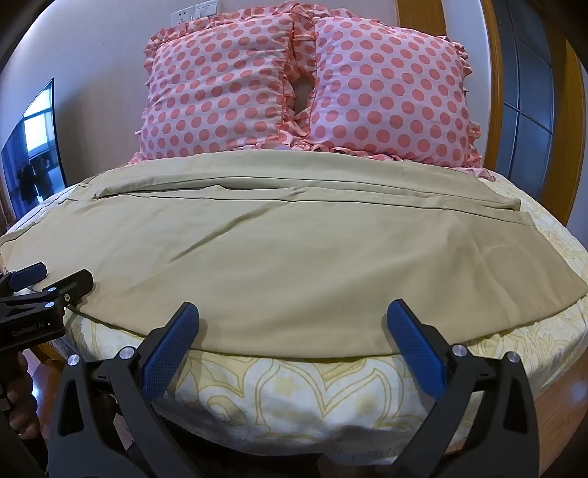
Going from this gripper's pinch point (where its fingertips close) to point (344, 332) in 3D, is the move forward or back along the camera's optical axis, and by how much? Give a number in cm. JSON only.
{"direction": "back", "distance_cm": 2.6}

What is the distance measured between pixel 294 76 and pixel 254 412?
0.623 metres

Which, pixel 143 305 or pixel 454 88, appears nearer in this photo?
pixel 143 305

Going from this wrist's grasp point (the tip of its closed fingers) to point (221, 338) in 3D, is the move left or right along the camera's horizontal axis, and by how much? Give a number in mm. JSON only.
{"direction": "left", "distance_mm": 37}

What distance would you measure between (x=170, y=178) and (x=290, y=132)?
29.5 cm

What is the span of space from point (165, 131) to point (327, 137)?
0.395m

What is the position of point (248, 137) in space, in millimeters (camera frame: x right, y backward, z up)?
(-97, -450, 221)

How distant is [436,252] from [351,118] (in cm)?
36.2

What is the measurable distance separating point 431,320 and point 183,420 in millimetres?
138

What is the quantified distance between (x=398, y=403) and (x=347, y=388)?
24 millimetres

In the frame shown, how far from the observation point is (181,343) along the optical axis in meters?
0.084

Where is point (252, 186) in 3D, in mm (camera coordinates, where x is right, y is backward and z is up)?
(-49, -267, 64)

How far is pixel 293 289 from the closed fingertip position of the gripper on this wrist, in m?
0.008

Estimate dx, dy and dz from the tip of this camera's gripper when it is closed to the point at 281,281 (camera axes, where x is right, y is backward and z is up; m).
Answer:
(-0.008, -0.007, 0.011)

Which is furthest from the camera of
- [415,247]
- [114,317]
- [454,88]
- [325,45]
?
[325,45]

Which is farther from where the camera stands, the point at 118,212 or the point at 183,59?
the point at 183,59

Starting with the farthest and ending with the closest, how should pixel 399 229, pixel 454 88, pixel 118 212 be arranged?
1. pixel 454 88
2. pixel 118 212
3. pixel 399 229

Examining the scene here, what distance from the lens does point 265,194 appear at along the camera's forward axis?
0.246 m

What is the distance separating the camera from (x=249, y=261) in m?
0.152

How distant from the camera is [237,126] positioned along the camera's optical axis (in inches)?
17.39

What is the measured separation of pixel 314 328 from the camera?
4.20 inches

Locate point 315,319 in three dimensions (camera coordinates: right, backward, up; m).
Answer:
(0.011, -0.111, -0.041)

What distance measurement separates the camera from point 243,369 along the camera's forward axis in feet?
0.292

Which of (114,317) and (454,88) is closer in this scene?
(114,317)

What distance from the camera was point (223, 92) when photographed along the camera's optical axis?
0.425 meters

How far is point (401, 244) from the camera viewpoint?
160 millimetres

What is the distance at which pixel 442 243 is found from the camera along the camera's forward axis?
14.8 centimetres
